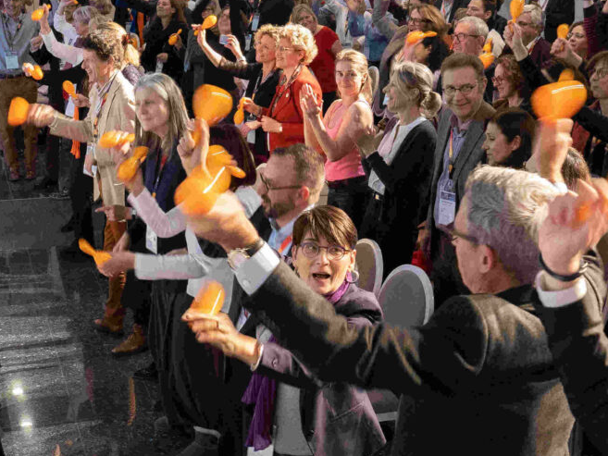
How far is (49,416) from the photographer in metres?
4.08

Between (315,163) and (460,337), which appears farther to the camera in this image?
(315,163)

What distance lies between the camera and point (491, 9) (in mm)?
7167

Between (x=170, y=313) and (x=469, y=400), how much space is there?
2189 millimetres

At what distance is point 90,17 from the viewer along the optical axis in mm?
7611

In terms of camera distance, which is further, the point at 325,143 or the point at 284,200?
the point at 325,143

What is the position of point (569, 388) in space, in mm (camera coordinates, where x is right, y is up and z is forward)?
(416, -251, 1425)

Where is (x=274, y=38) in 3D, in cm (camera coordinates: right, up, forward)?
(-17, 111, 528)

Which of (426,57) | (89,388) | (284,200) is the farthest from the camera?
(426,57)

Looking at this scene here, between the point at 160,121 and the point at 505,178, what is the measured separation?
2286 mm

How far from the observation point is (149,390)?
14.4 ft

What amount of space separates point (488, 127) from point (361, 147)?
3.96ft

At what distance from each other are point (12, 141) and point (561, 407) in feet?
25.3

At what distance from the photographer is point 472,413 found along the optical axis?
4.92ft

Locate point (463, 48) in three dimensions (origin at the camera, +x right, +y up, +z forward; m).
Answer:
(0.90, 1.02, 5.17)

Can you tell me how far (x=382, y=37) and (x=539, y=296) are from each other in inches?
322

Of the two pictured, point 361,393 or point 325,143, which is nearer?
point 361,393

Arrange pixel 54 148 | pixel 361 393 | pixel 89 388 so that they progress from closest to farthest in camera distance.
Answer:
pixel 361 393
pixel 89 388
pixel 54 148

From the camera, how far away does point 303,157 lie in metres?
2.85

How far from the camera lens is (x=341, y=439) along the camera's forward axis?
2.22 metres

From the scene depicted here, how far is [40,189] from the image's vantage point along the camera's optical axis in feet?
26.0

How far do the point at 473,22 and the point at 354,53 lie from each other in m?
0.89

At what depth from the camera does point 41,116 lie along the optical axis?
12.9 ft
